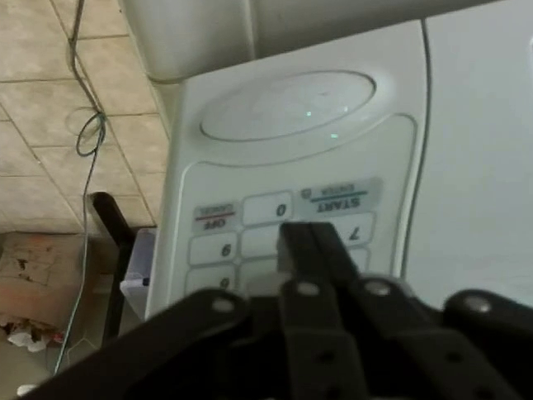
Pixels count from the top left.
I need the length of the large oval button located at (278, 107). Use millimetres. Leave out the unit.
63

How do the microwave located at (491, 134) and the large oval button located at (278, 107) compare, which is closer to the camera?
microwave

